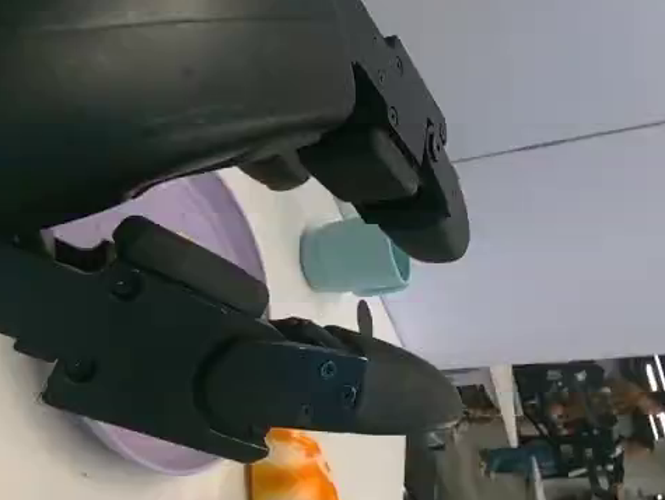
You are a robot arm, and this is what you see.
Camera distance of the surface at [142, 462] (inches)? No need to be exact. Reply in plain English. The z-distance from the camera to the surface at [142, 462] is 11in.
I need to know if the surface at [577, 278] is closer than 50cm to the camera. no
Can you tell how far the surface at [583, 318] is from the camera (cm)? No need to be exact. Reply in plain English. The surface at [583, 318] lies at roughly 73cm from the camera.
